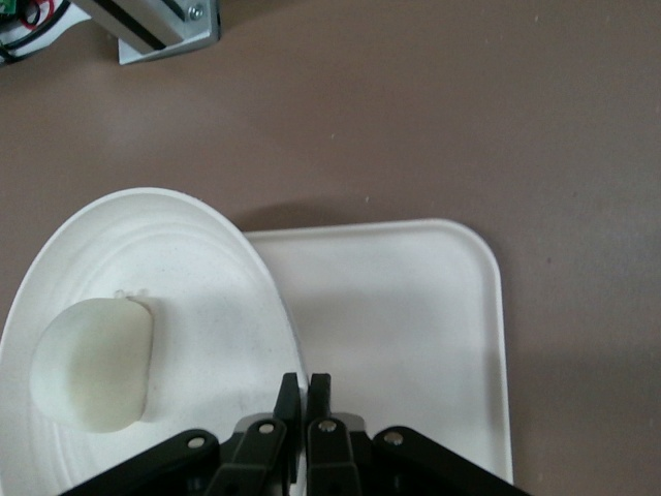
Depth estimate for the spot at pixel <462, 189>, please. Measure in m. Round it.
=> 0.23
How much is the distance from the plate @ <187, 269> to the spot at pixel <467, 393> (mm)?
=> 159
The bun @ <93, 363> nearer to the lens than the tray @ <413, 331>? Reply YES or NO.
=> YES
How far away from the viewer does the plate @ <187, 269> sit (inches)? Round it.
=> 8
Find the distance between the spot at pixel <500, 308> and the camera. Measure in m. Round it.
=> 0.21
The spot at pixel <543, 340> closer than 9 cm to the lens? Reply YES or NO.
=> NO
